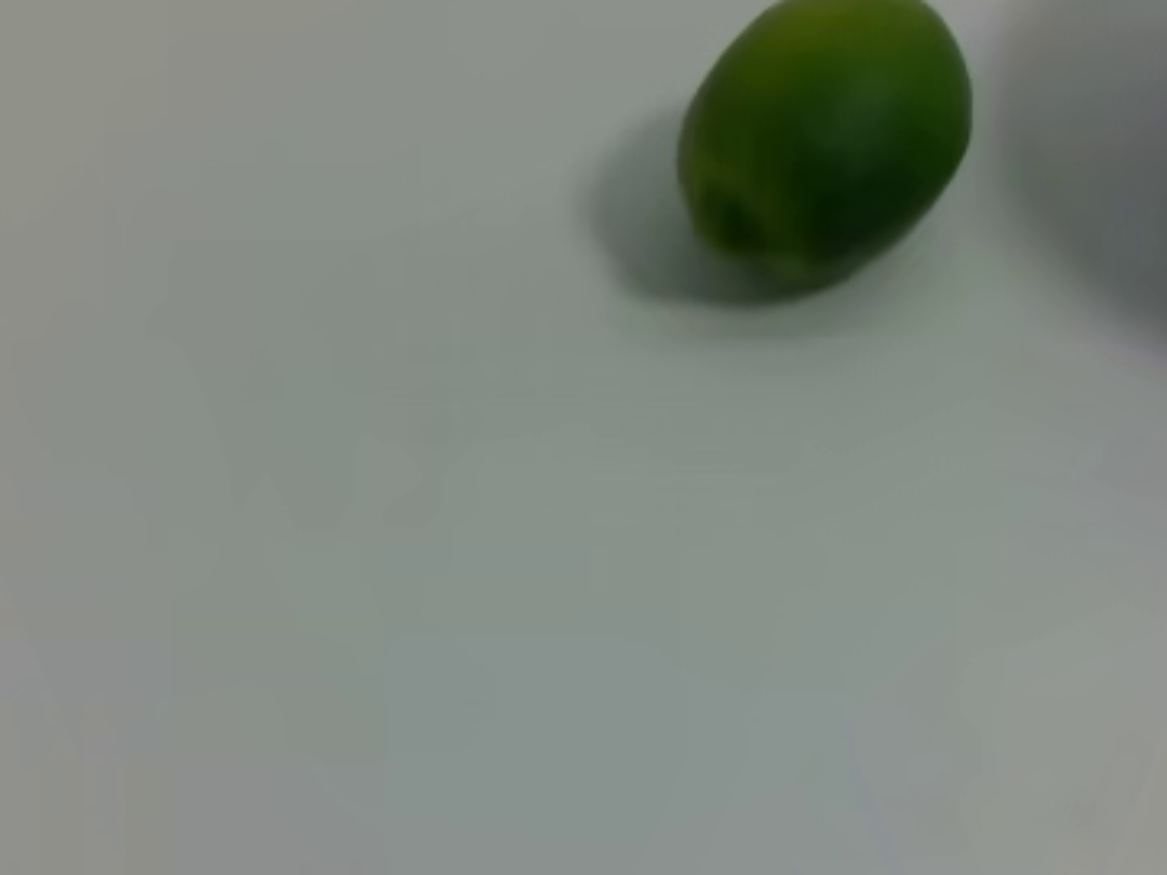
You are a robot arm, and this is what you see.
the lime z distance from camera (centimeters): 44.2
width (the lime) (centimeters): 7.4
